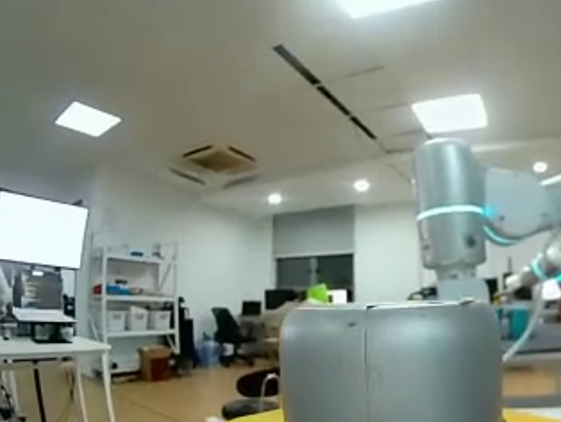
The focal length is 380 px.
In camera coordinates, the point at (240, 363) has a depth of 522 centimetres.
The camera sees the point at (125, 308) at a depth of 445 centimetres.
The depth of the point at (102, 267) is 407 centimetres.
Of the point at (392, 95) and the point at (336, 229), the lower depth value goes to the point at (392, 95).
The photo places the point at (327, 263) at a depth of 555 centimetres.
